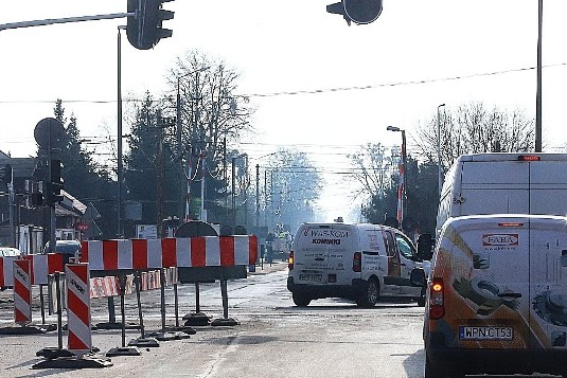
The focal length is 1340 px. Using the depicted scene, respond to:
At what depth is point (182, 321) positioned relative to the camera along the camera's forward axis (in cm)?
2548

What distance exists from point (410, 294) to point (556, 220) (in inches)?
865

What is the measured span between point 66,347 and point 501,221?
8.29 metres

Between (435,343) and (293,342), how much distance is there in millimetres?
7658

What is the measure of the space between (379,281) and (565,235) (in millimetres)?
20222

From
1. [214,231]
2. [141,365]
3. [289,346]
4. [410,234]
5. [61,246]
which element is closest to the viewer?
[141,365]

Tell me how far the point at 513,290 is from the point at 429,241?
928cm

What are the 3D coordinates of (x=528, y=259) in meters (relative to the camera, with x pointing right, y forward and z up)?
(2.40, 13.22, -0.70)

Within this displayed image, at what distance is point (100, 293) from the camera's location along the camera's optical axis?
71.7 feet

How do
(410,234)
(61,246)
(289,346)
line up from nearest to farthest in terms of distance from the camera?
(289,346) < (61,246) < (410,234)

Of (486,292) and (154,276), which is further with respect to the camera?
(154,276)

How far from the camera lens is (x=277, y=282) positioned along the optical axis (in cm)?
5729

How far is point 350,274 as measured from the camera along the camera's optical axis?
1272 inches

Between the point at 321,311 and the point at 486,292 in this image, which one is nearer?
the point at 486,292

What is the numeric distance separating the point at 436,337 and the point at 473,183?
5.83 metres

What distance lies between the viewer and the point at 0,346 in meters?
20.1

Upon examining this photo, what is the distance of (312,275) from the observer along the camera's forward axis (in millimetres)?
32657

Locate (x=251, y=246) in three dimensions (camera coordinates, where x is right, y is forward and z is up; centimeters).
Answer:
(-59, 2493, -107)

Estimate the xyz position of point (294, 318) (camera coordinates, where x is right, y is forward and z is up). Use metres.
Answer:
(0.22, 27.78, -2.68)

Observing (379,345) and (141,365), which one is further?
(379,345)

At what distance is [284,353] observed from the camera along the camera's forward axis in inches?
731

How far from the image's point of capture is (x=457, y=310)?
1323 centimetres

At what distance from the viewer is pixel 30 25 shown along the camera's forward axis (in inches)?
1037
